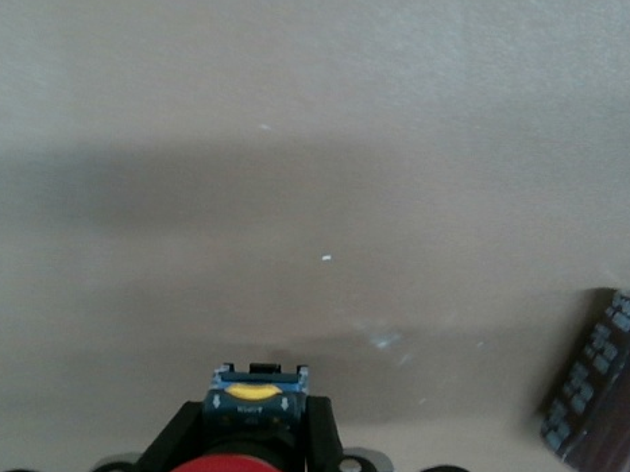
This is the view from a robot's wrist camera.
Tell me the distance from the viewpoint to the spot at [18, 119]. Give it in cm. Just the number. Answer: 17.8
i need the depth for the spot at [23, 248]
Give it in cm. Just the number. Answer: 18.9
What's the distance between the spot at [23, 248] and the spot at [298, 45], in cm? Just the number. Answer: 12.5
Could you estimate how far the spot at [422, 289] is from the camera, in cm? Just the number. Answer: 19.3
